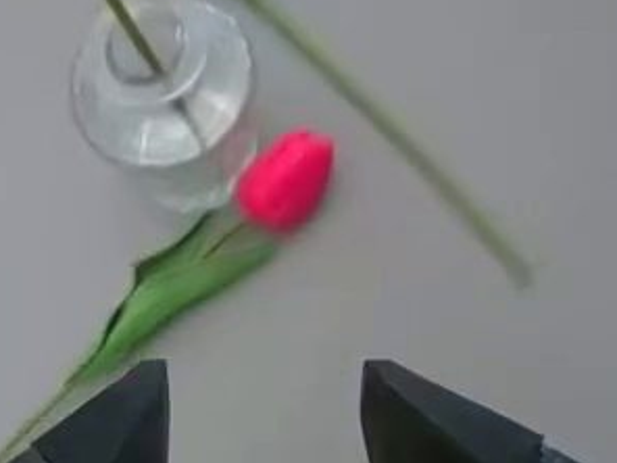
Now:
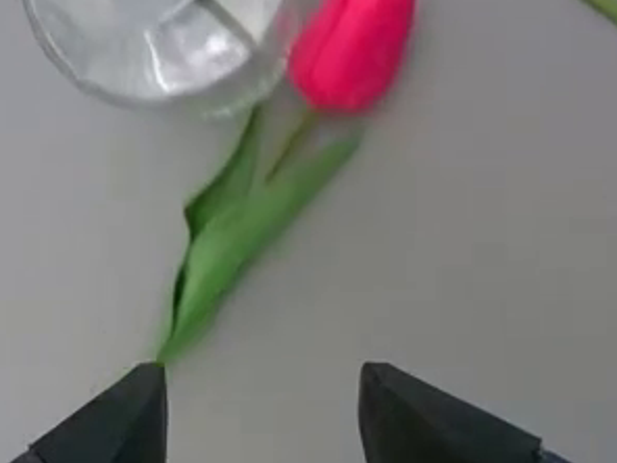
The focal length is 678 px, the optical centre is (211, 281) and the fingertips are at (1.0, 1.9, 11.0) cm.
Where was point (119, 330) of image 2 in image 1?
[56, 346]
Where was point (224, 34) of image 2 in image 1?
[187, 132]
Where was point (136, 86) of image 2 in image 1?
[123, 149]
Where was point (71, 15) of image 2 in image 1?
[98, 92]
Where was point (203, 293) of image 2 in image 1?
[130, 330]
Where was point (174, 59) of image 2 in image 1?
[152, 139]
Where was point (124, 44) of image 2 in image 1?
[124, 117]
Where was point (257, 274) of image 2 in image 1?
[176, 327]
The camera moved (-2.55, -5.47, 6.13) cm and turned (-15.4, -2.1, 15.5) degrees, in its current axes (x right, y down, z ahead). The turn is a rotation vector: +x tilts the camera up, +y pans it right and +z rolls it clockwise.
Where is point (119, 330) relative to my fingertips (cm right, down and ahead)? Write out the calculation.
In image 1: (56, 346)
Lens distortion: small
Without the rotation = (56, 346) rotated by (15.4, 2.1, -15.5) degrees = (80, 201)
Disparity in y = 201 - 330 = -129 px
Pixels from centre = 201 - 281 = -80 px
Depth = (focal length · move down - pixels from centre · move ahead) / disparity = (678 · (-5.47) - (-80) · 6.13) / (-129) = (-3708.66 - (-490.4)) / (-129) = -3218.26 / (-129) = 24.9 cm
Right of the camera = (x - centre x) · depth / focal length = (119 - 211) · 24.9 / 678 = -3.4 cm
Down from the camera = (y - centre y) · depth / focal length = (330 - 281) · 24.9 / 678 = 1.8 cm
From the fingertips = (right, down, depth) - fingertips = (-3.4, 1.8, 24.9) - (1.0, 1.9, 11.0) = (-4.4, -0.1, 13.9) cm
Between the fingers? no
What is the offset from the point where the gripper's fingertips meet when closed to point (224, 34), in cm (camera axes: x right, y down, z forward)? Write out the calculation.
In image 1: (187, 132)
Lens distortion: small
Without the rotation = (187, 132) rotated by (15.4, 2.1, -15.5) degrees = (141, -63)
Disparity in y = -63 - 34 = -97 px
Pixels from centre = -63 - 281 = -344 px
Depth = (focal length · move down - pixels from centre · move ahead) / disparity = (678 · (-5.47) - (-344) · 6.13) / (-97) = (-3708.66 - (-2108.72)) / (-97) = -1599.94 / (-97) = 16.5 cm
Right of the camera = (x - centre x) · depth / focal length = (224 - 211) · 16.5 / 678 = 0.3 cm
Down from the camera = (y - centre y) · depth / focal length = (34 - 281) · 16.5 / 678 = -6.0 cm
From the fingertips = (right, down, depth) - fingertips = (0.3, -6.0, 16.5) - (1.0, 1.9, 11.0) = (-0.7, -7.9, 5.5) cm
Between the fingers? no
